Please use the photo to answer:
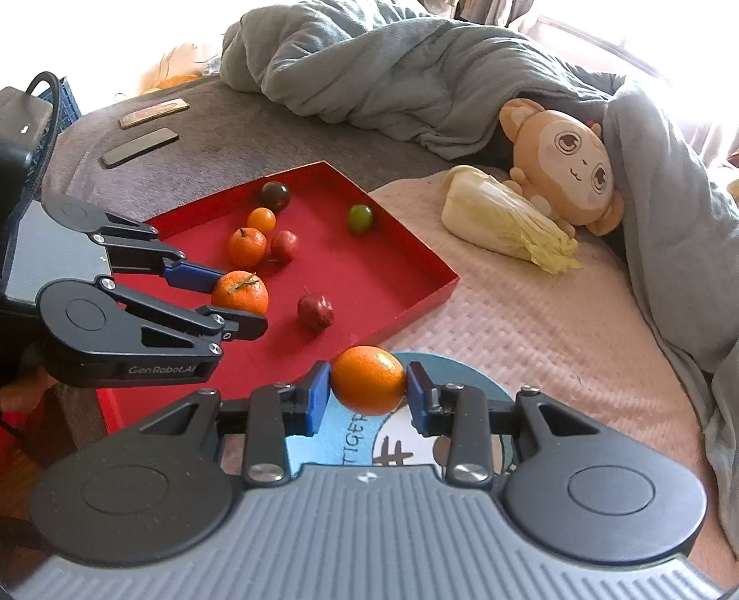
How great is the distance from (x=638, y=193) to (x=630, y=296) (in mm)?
150

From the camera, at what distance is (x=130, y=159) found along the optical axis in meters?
0.462

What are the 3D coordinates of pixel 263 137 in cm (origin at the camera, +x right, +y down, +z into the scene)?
(-17.8, -25.9, 53.3)

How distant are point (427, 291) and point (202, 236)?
0.252 m

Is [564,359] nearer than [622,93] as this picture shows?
Yes

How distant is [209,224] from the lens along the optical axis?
1.201 ft

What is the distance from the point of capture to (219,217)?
374 mm

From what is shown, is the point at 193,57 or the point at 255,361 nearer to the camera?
the point at 255,361

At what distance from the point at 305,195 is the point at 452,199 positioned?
18.1 cm

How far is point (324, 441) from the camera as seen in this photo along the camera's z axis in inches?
9.39

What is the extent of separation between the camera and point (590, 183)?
1.257ft

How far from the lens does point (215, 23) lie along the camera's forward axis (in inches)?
47.34

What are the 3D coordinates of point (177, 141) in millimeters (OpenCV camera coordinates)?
(-341, -265, 509)

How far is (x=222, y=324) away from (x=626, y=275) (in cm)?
54.3

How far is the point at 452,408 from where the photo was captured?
0.098m

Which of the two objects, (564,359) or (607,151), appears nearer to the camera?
(564,359)

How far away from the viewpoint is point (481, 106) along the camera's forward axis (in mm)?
473

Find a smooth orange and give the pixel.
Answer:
[367, 381]
